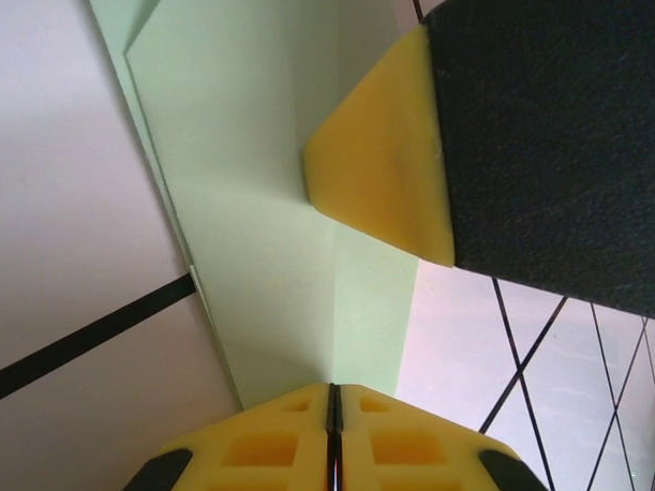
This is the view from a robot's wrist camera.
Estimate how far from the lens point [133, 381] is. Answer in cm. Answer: About 7.6 cm.
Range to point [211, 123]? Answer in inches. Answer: About 3.6 in.
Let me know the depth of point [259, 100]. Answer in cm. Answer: About 9.9 cm.
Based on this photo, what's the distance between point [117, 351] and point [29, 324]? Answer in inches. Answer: About 0.6 in.
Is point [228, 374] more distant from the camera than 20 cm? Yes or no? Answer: No.
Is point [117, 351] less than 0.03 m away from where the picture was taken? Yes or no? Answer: No.
